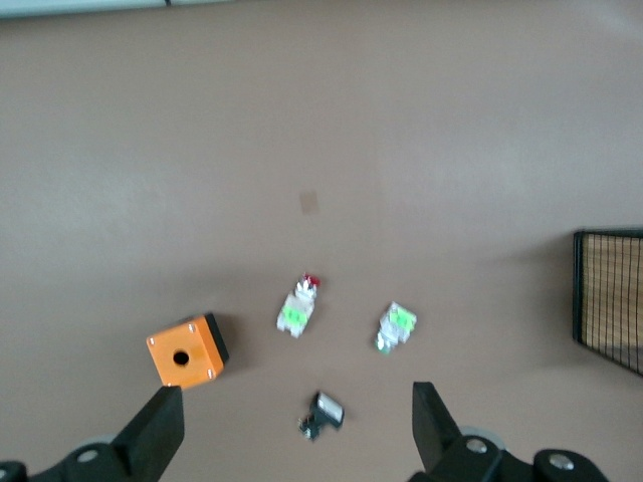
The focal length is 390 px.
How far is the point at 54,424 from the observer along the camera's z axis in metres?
0.577

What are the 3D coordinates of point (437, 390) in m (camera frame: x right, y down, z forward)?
(0.160, 0.206, 0.551)

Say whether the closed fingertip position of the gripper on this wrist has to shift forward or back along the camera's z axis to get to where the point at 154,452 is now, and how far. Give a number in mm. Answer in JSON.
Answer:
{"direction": "back", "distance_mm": 40}

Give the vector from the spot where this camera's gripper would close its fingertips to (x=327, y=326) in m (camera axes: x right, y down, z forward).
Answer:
(0.014, 0.053, 0.386)

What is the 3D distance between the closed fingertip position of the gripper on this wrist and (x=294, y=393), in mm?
424

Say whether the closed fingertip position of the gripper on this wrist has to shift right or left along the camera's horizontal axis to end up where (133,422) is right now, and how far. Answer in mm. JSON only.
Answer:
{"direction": "left", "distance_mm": 50}

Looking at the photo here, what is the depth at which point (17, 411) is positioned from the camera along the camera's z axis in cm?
57.8

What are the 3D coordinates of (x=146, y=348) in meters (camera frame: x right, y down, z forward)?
(-0.260, 0.151, 0.563)

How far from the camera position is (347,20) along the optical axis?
20.42 inches

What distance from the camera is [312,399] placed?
0.558 metres

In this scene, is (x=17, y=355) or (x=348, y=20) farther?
(x=17, y=355)

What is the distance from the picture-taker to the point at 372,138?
0.529m

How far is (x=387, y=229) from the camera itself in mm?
537

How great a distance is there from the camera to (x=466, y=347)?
545 mm

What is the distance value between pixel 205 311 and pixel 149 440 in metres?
0.452

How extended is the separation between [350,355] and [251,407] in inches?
6.41

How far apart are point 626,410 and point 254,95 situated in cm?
67.8

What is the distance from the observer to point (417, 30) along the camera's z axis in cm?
51.6

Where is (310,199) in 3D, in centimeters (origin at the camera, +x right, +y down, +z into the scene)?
(-1.9, -6.4, 53.8)

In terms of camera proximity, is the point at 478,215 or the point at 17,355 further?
the point at 17,355

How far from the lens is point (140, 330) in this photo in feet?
1.842

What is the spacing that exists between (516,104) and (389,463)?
0.533m

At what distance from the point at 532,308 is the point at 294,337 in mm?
335

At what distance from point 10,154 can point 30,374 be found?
322mm
